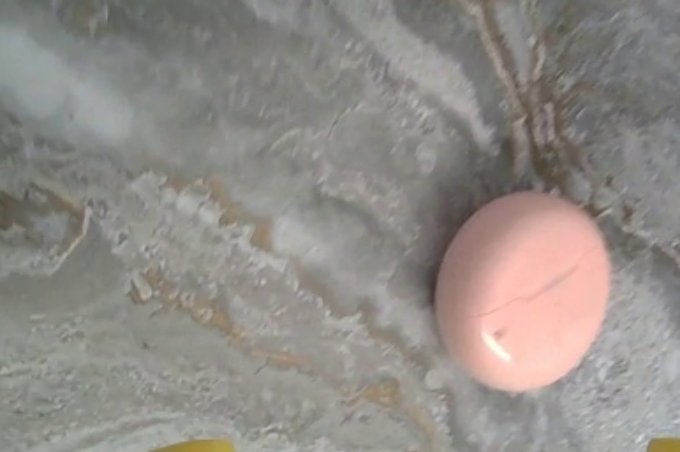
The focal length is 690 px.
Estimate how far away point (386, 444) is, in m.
0.170
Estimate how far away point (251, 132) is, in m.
0.141
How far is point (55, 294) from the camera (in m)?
0.125
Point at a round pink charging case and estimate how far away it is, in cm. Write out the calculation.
Location: (524, 268)
Edges: (490, 386), (553, 197)
Apparent size = √((553 - 490)² + (386 - 197)²) = 199 px
True size ≈ 4.7 cm
Depth = focal length × true size / apparent size = 690 × 4.7 / 199 = 16.3 cm
